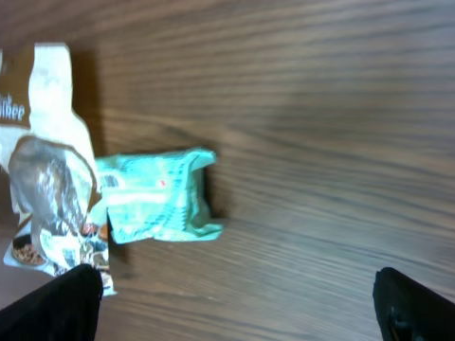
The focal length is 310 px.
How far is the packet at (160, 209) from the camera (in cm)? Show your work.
Physical span ≈ 6.5 cm
Endpoints: (155, 155), (163, 240)
Apparent span = √((163 − 155)² + (240 − 155)²) = 85 px
Distance from the camera = focal length × physical span / apparent span = 310 × 6.5 / 85 = 23.7 cm
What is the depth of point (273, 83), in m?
0.198
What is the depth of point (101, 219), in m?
0.275
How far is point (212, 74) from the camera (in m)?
0.211
